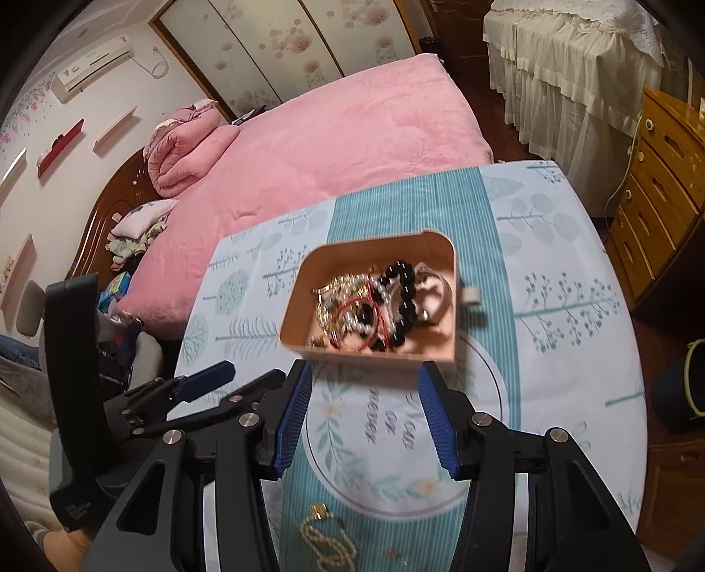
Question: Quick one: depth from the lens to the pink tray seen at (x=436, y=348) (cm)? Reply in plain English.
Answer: Looking through the camera, the pink tray seen at (x=436, y=348) is about 25.2 cm away.

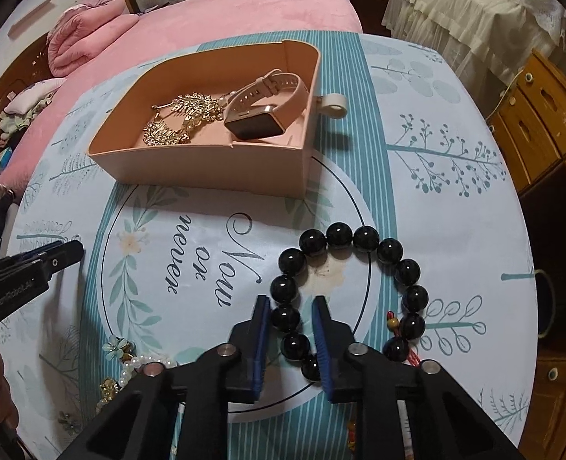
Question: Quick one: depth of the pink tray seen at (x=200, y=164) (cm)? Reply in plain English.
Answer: Looking through the camera, the pink tray seen at (x=200, y=164) is about 13.6 cm away.

